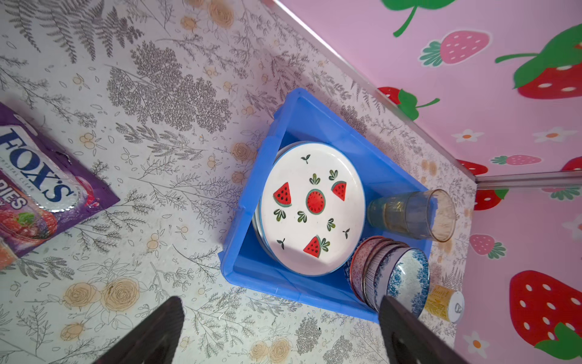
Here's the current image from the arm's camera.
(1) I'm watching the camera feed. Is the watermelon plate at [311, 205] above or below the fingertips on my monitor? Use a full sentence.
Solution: The watermelon plate at [311, 205] appears above the fingertips in the picture.
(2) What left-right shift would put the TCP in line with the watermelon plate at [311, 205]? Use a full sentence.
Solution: Lining my fingers up with the watermelon plate at [311, 205] takes a sideways move of 5.3 centimeters right.
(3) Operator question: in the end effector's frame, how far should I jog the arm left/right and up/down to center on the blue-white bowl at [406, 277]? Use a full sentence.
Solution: In the gripper frame, pointing the fingers straight at the blue-white bowl at [406, 277] calls for a shift of 22.6 centimeters right and 20.5 centimeters down.
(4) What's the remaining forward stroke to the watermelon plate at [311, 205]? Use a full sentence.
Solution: The remaining forward travel before the fingers are even with the watermelon plate at [311, 205] is 23.9 centimeters.
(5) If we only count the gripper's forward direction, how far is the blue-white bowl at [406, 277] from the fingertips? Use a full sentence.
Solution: The approach depth from the fingertips to the blue-white bowl at [406, 277] is about 19.8 centimeters.
